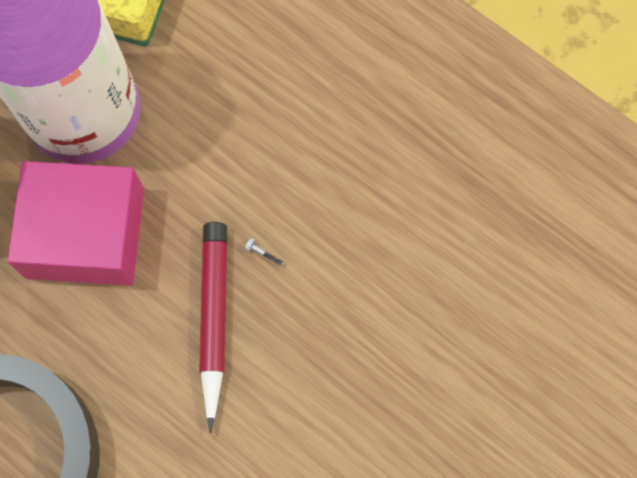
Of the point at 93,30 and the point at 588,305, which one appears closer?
the point at 93,30

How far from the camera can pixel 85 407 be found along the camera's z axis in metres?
0.62

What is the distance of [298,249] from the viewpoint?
649 mm

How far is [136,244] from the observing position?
64.9cm

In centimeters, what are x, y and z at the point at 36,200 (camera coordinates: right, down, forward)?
(-14.4, -2.0, 62.3)

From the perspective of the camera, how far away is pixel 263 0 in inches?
27.14

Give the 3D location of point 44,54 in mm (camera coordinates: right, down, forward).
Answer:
(-122, -82, 542)

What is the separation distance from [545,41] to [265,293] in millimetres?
1112

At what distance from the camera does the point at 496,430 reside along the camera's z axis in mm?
620

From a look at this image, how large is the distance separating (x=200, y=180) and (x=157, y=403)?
12.2 centimetres

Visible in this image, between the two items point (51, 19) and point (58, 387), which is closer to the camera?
point (51, 19)

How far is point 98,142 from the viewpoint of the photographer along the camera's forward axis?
64.4cm

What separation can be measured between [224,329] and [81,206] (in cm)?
9.6

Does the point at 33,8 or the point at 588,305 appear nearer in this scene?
the point at 33,8

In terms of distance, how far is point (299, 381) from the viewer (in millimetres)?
630

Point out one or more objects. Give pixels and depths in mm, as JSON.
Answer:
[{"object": "block", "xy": [77, 223], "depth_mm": 619}]

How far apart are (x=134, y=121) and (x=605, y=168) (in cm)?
25.6

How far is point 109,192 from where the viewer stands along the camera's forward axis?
623 mm
